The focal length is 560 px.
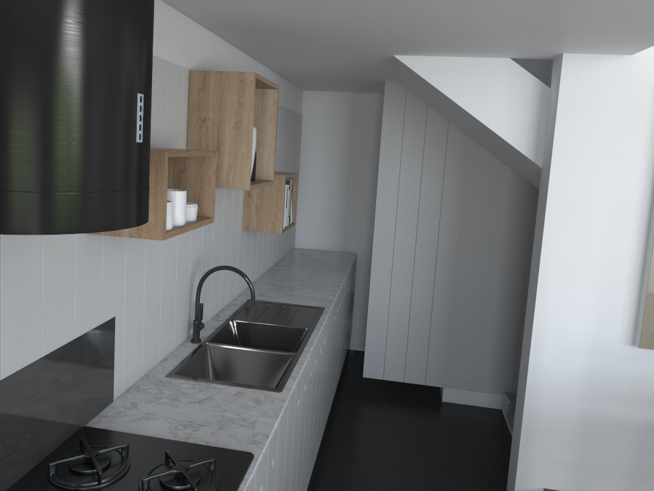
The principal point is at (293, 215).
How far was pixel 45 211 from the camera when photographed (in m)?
0.93

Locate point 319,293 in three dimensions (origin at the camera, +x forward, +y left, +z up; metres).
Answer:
(3.54, -0.16, -0.49)

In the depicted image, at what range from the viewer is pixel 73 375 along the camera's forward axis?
65.7 inches

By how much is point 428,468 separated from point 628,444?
1.05 metres

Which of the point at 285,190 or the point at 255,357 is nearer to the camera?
the point at 255,357

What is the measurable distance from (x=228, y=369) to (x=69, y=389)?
0.92 m

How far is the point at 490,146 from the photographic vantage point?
11.7 ft

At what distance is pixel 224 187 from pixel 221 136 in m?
0.21

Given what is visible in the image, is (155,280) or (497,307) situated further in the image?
(497,307)

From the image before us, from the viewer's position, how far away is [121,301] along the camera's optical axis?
1.93 meters

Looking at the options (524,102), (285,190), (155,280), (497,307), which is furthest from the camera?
(497,307)

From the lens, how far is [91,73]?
95 cm

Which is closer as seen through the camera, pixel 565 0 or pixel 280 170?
pixel 565 0

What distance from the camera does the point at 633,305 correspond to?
2700mm

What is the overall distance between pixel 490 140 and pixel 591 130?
0.72 metres

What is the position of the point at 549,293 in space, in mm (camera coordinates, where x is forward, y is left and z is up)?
(2767, -1252, -385)

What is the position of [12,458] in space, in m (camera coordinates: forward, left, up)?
(1.42, 0.71, -0.61)

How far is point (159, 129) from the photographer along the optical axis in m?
2.12

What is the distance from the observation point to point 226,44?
9.29 ft

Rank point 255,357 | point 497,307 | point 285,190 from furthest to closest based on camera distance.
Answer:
point 497,307
point 285,190
point 255,357

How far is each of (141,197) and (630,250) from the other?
8.12ft

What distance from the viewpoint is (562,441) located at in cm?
283

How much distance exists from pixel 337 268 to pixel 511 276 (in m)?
1.25
